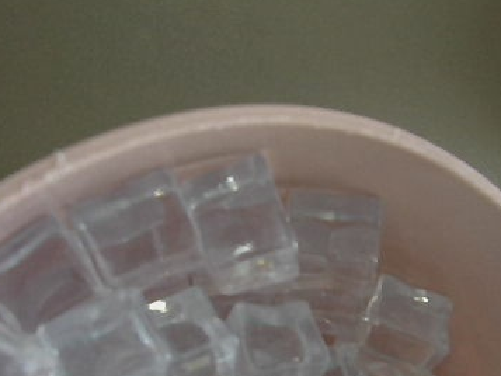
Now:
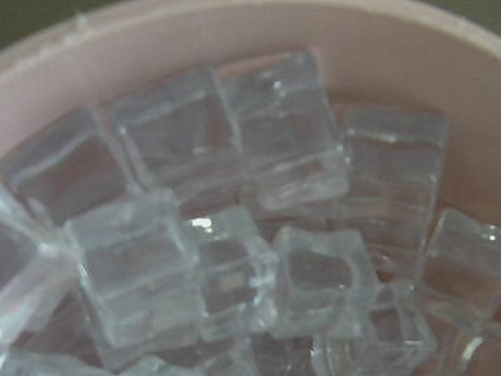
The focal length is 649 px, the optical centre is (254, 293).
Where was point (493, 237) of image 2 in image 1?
[425, 301]
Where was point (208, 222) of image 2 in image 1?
[164, 304]
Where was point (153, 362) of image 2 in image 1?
out of view
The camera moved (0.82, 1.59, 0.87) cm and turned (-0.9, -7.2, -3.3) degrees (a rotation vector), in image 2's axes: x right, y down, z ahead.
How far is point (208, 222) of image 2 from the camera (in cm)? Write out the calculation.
Same point in image 1: (164, 304)
Lens distortion: small
Corrected for the turn = (164, 304) rotated by (0.9, 7.2, 3.3) degrees = (246, 291)
Disparity in y = 291 - 222 = 69 px
Pixels from centre = 291 - 293 = -2 px
Depth = (focal length * move down - pixels from centre * move ahead) / disparity = (649 * 1.59 - (-2) * 0.87) / 69 = (1031.91 - (-1.74)) / 69 = 1033.65 / 69 = 15.0 cm
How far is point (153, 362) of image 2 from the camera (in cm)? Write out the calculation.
Same point in image 1: out of view, so can't triangulate
Estimated depth ≈ 15.5 cm
